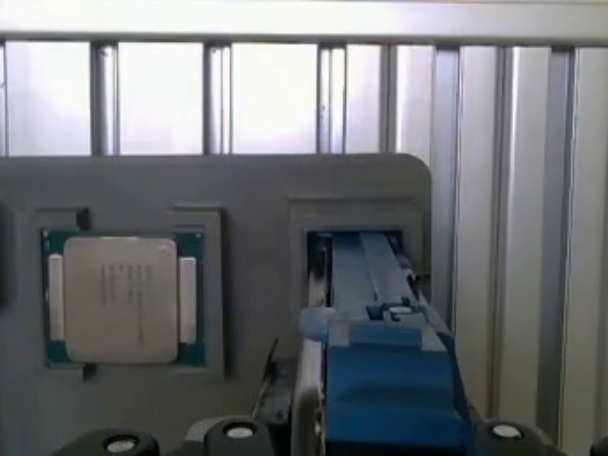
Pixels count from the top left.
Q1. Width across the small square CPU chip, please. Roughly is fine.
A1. 4 centimeters

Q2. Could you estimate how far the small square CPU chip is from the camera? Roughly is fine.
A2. 22 centimeters

